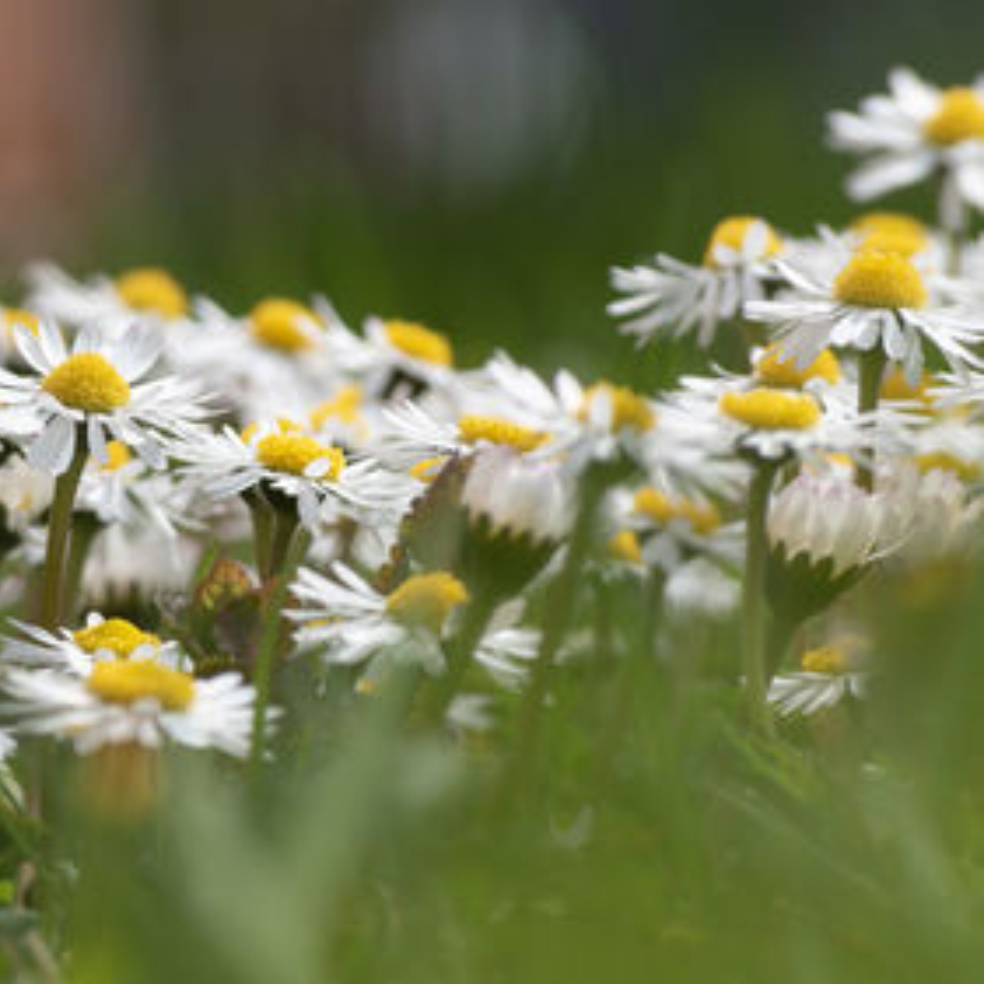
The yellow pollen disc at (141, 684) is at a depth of 27.1 cm.
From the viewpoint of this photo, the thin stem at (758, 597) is 29.7 cm away.
